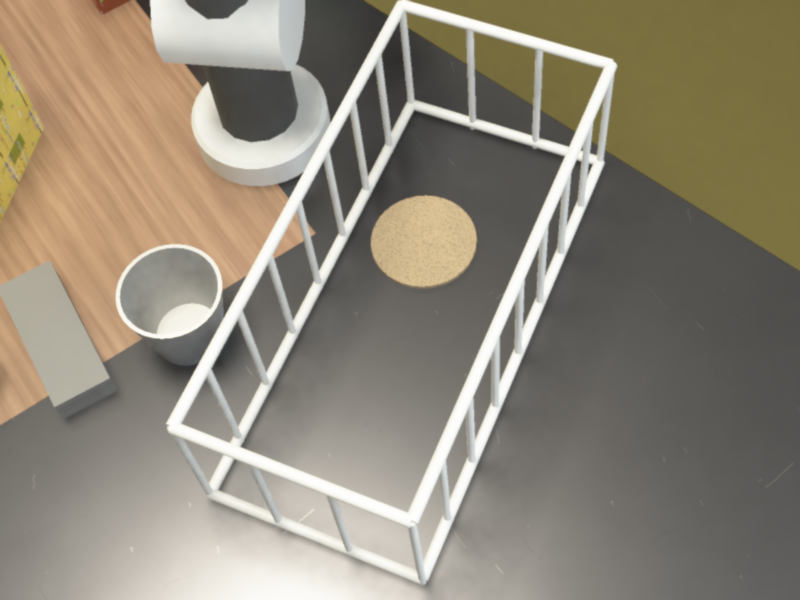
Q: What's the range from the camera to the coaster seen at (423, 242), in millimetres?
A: 1088
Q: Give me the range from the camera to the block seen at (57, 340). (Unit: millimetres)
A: 1043
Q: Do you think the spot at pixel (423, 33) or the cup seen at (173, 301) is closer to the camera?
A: cup seen at (173, 301)
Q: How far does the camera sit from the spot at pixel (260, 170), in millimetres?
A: 1106
